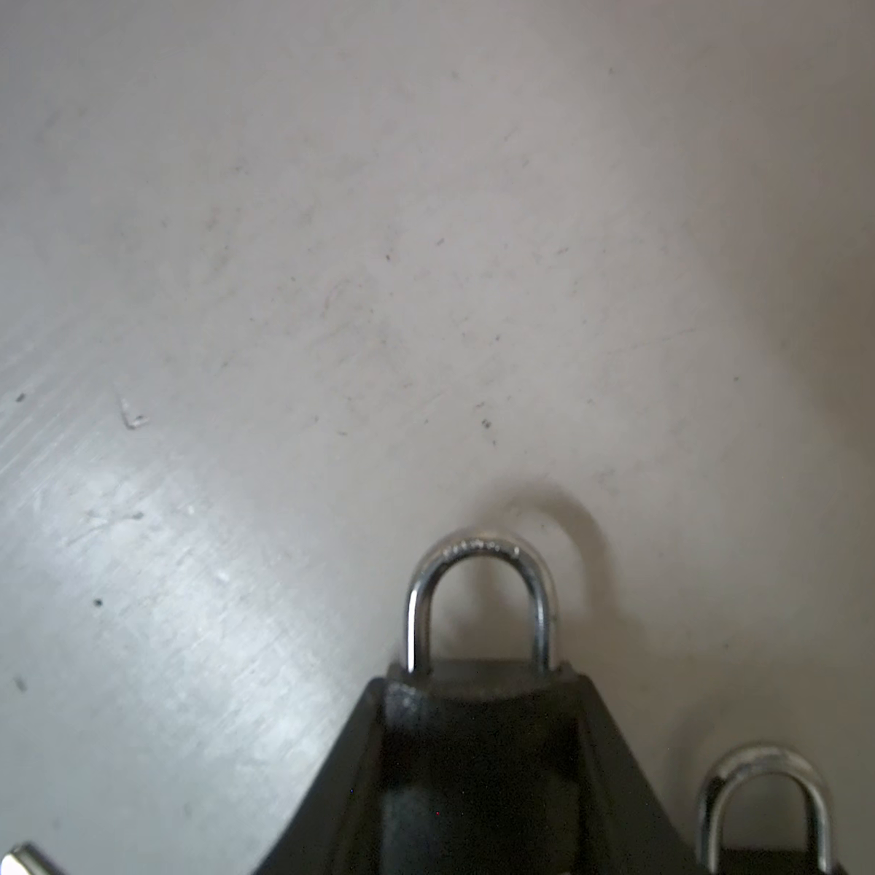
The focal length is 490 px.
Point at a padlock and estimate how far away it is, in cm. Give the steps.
Location: (752, 760)
Edges: (698, 809), (830, 809)
Span in the image = 830 − 698 = 132 px
Actual span ≈ 2.6 cm
Distance from the camera = focal length × actual span / span in the image = 490 × 2.6 / 132 = 9.7 cm
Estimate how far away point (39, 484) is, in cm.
9.9
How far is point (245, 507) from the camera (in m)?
0.100
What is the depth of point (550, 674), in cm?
9.0
